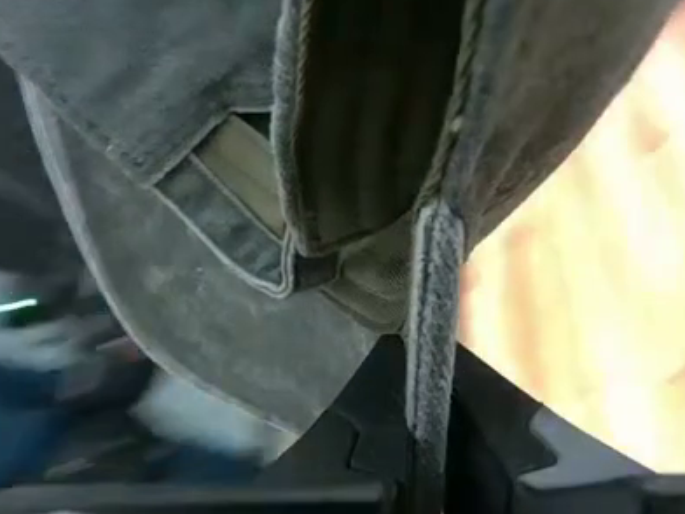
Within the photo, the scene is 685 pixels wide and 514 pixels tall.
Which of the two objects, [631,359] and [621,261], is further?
[621,261]

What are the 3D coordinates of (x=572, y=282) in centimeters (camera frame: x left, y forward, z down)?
(-22.7, 54.9, 2.5)

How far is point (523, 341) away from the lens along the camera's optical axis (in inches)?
22.06

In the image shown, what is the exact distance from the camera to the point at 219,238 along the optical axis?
0.153 meters

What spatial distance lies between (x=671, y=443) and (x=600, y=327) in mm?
122

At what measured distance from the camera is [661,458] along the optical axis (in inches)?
15.91

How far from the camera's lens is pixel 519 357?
1.819 ft

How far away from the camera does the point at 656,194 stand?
1.707 ft

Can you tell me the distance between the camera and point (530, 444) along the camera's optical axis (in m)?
0.064

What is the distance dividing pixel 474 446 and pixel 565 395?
0.469 metres

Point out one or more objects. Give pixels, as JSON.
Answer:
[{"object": "cap", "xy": [427, 289]}]

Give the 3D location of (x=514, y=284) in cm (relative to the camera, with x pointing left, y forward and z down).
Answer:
(-18.7, 60.7, 2.9)

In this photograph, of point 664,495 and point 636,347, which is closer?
point 664,495

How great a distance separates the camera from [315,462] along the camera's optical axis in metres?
0.061

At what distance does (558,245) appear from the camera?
1.923ft

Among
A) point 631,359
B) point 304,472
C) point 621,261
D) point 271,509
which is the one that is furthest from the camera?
point 621,261

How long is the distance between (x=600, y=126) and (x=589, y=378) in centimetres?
29.3

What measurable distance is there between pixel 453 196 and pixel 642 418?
0.443 meters
